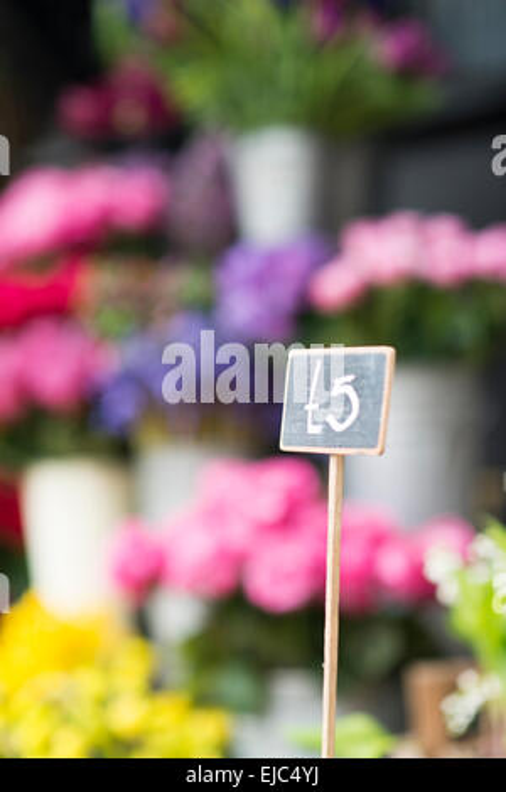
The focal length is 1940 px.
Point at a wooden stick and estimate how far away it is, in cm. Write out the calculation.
Pixel: (333, 604)
Opposite edges: (329, 755), (336, 455)
Span in pixels = √((336 − 329)² + (755 − 455)²) = 300 px
Actual span ≈ 22.7 cm
Distance = focal length × actual span / span in pixels = 1940 × 22.7 / 300 = 146.8 cm
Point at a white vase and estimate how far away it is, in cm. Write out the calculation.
Pixel: (161, 504)
Opposite edges: (172, 442), (172, 646)
Span in pixels = 646 − 442 = 204 px
Actual span ≈ 25.3 cm
Distance = focal length × actual span / span in pixels = 1940 × 25.3 / 204 = 240.6 cm
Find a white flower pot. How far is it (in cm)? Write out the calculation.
Pixel: (73, 531)
Opposite edges: (69, 615), (75, 459)
Span in pixels = √((75 − 69)² + (615 − 459)²) = 156 px
Actual span ≈ 20.2 cm
Distance = focal length × actual span / span in pixels = 1940 × 20.2 / 156 = 251.2 cm
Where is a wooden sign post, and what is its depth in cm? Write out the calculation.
Pixel: (338, 432)
Opposite edges: (328, 755), (341, 347)
Span in pixels = √((341 − 328)² + (755 − 347)²) = 408 px
Actual span ≈ 30.8 cm
Distance = focal length × actual span / span in pixels = 1940 × 30.8 / 408 = 146.5 cm
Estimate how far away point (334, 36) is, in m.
2.373
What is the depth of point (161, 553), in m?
2.108
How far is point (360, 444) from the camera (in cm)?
144.8
